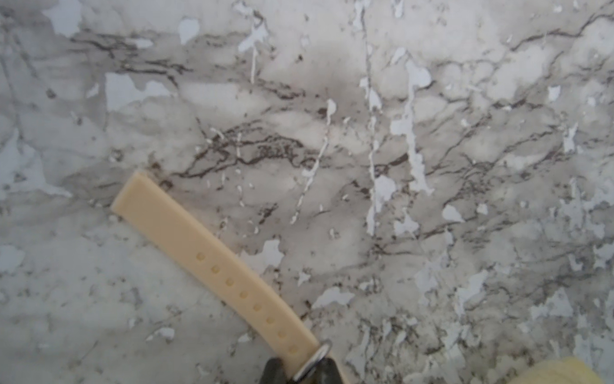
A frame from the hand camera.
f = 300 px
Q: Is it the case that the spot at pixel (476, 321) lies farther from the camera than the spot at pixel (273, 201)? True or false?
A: true
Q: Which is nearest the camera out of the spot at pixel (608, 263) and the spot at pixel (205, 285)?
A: the spot at pixel (205, 285)
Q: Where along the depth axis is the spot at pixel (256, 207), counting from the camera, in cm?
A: about 9.2 cm
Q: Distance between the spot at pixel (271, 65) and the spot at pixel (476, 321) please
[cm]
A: about 11.3 cm
